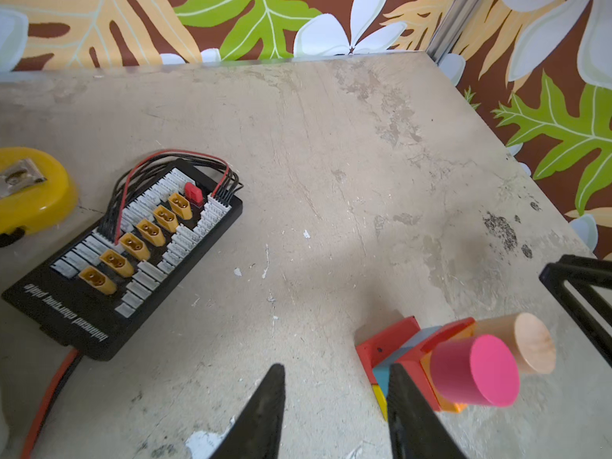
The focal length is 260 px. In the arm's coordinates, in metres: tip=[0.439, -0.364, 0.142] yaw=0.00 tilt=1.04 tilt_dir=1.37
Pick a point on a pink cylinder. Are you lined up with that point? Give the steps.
Pink cylinder: at (475, 370)
Spot straight below the gripper: (280, 391)
Offset right in the image ≈ 0.072 m
Offset up in the image ≈ 0.005 m
Image right, in the arm's axes = (cos(yaw), sin(yaw)) = (cos(0.00), sin(0.00)) = (1.000, 0.000)
Image up, in the arm's axes = (-sin(yaw), cos(yaw)) = (0.000, 1.000)
Move = offset right · image right + offset up · image up = 0.072 · (1.000, 0.000) + 0.005 · (0.000, 1.000) = (0.072, 0.005) m
Goal = tip + move = (0.439, -0.364) + (0.072, 0.005) = (0.511, -0.359) m
Length of the move = √(0.072² + 0.005²) = 0.072 m
Lined up (within 0.02 m)? 0.072 ≥ 0.02, so no
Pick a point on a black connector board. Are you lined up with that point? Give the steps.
Black connector board: at (126, 258)
Spot straight below the gripper: (280, 391)
Offset right in the image ≈ -0.120 m
Offset up in the image ≈ 0.077 m
Image right, in the arm's axes = (cos(yaw), sin(yaw)) = (cos(0.00), sin(0.00)) = (1.000, 0.000)
Image up, in the arm's axes = (-sin(yaw), cos(yaw)) = (0.000, 1.000)
Move = offset right · image right + offset up · image up = -0.120 · (1.000, 0.000) + 0.077 · (0.000, 1.000) = (-0.120, 0.077) m
Goal = tip + move = (0.439, -0.364) + (-0.120, 0.077) = (0.319, -0.287) m
Length of the move = √((-0.120)² + 0.077²) = 0.143 m
Lined up (within 0.02 m)? 0.143 ≥ 0.02, so no
